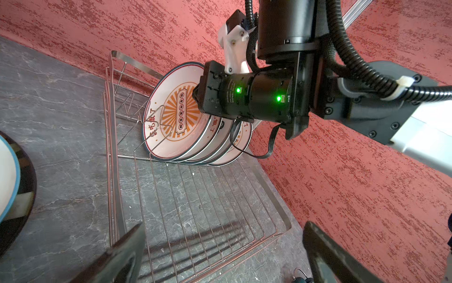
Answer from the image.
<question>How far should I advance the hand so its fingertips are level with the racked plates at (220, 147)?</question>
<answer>0.216 metres.</answer>
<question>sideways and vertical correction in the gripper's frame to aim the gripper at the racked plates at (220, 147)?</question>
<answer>0.004 metres left; 0.065 metres down.</answer>
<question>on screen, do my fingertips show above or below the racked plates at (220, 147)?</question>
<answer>Below.</answer>
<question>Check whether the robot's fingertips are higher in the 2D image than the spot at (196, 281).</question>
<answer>Yes.</answer>
